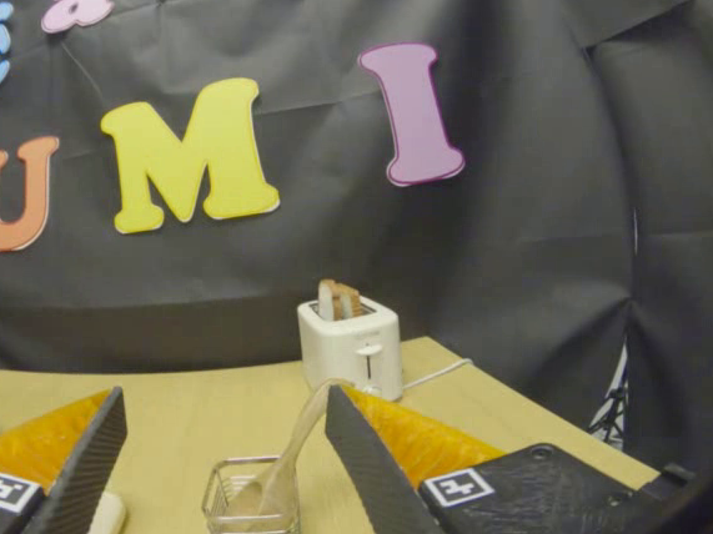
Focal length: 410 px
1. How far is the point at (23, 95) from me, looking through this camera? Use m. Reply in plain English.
The point at (23, 95) appears at a camera distance of 0.718m.
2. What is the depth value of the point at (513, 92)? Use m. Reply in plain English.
The point at (513, 92) lies at roughly 0.731m from the camera.
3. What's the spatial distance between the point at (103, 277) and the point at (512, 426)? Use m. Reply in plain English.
A string stretched from the point at (103, 277) to the point at (512, 426) would measure 0.836m.
